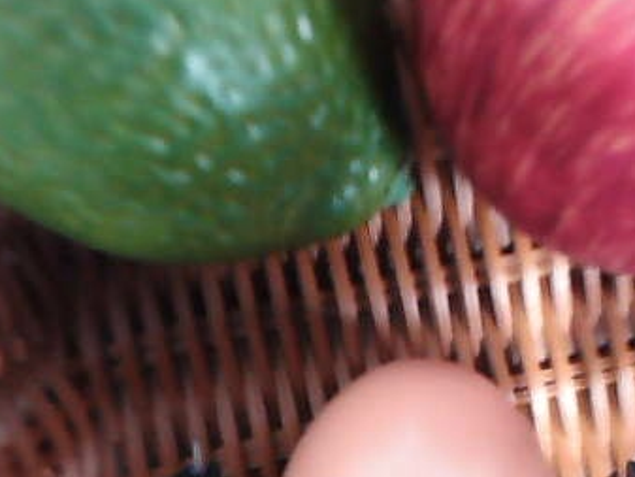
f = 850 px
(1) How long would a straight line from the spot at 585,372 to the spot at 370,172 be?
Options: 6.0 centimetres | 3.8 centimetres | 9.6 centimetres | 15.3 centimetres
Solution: 6.0 centimetres
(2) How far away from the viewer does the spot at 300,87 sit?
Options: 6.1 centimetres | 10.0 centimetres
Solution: 10.0 centimetres
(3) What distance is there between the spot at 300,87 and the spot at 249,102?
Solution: 0.6 centimetres
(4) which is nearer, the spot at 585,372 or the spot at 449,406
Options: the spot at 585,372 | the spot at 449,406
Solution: the spot at 449,406
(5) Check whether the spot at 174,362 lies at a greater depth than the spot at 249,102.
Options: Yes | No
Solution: Yes
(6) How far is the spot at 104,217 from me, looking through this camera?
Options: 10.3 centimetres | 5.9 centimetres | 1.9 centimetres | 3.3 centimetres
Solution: 10.3 centimetres
